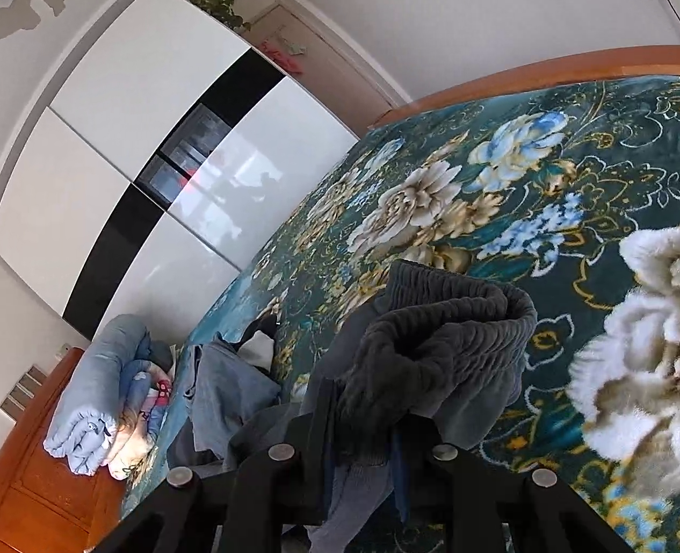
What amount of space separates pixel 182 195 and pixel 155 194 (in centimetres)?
17.2

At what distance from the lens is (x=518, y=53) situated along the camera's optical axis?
1426 mm

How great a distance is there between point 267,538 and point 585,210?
340 mm

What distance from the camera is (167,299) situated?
179.5cm

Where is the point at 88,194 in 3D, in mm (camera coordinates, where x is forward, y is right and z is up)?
(1496, -1495, 524)

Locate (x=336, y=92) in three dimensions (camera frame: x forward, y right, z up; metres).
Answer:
(2.962, -0.057, 1.858)

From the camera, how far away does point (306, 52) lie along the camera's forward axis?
2748mm

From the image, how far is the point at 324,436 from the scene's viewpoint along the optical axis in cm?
8.3

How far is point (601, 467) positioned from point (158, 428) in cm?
140.2

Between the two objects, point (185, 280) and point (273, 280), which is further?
point (185, 280)

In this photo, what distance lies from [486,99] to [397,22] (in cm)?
203.4

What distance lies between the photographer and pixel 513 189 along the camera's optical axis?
0.368 metres

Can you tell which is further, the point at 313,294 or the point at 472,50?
the point at 472,50

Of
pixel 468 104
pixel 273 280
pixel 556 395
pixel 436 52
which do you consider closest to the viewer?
pixel 556 395

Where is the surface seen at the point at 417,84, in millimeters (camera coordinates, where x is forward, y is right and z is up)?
(2630, 680, 1802)

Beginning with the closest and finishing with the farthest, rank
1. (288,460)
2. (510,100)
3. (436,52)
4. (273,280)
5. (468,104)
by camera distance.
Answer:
(288,460) → (510,100) → (468,104) → (273,280) → (436,52)

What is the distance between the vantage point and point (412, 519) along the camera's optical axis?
0.059m

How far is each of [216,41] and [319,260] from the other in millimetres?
1618

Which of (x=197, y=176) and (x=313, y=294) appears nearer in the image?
(x=313, y=294)

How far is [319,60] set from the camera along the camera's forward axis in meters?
2.799

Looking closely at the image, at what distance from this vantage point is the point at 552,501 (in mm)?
49

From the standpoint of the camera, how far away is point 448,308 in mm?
121

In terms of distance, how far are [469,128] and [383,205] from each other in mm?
247
